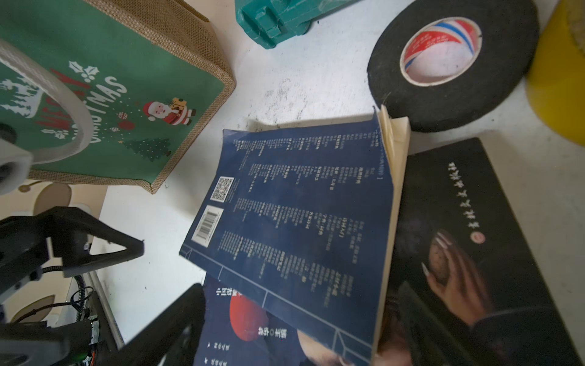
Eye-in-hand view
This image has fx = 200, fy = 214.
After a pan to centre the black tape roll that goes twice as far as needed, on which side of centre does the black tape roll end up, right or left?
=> left
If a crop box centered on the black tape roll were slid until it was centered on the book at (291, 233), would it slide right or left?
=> left
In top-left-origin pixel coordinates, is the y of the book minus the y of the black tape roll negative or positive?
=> positive
